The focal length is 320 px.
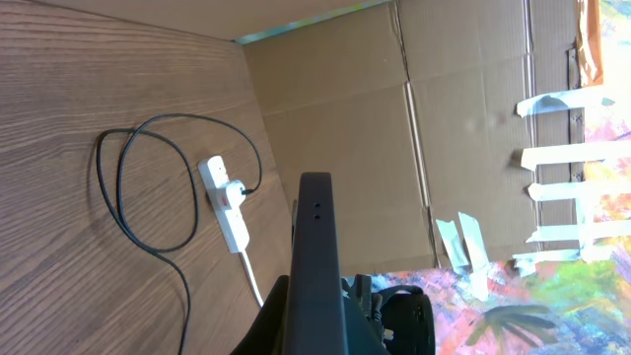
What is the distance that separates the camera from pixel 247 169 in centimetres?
84.0

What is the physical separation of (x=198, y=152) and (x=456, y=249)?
2.760 ft

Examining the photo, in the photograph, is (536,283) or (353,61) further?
(536,283)

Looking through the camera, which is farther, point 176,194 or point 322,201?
point 176,194

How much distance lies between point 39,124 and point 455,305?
3.919ft

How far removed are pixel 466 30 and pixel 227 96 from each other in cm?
64.5

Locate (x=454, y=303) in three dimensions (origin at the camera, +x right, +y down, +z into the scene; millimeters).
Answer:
(474, 431, 1098)

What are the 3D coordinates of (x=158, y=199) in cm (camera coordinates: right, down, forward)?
(-25.3, 3.4, 50.9)

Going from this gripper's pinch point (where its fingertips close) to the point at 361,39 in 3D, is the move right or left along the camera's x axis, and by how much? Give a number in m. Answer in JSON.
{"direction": "right", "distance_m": 0.124}

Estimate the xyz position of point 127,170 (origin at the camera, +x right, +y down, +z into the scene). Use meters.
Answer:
(-0.274, -0.012, 0.462)

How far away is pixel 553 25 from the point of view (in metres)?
0.80

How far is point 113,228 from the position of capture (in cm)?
42.3

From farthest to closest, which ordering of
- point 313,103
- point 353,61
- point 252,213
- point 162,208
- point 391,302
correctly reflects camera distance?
point 313,103
point 353,61
point 252,213
point 162,208
point 391,302

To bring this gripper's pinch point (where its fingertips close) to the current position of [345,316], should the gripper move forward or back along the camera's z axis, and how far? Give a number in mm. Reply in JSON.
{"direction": "back", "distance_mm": 27}

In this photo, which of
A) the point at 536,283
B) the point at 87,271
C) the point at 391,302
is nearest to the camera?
the point at 391,302

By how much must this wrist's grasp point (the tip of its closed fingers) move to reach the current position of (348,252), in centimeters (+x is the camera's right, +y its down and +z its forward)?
(11.1, 22.4, 101.0)

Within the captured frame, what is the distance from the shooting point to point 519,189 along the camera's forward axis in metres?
0.94

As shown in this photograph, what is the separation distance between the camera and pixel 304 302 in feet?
0.23

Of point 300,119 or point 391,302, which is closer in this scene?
point 391,302

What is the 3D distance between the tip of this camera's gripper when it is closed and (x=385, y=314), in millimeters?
207

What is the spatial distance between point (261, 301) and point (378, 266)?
1.571ft

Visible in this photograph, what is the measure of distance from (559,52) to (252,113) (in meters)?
0.83

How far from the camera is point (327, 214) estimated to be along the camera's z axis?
10.2 centimetres

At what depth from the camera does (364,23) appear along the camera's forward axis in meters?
0.86

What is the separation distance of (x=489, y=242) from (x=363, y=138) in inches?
20.41

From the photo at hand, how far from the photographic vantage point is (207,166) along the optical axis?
2.045 ft

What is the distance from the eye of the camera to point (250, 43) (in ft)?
3.06
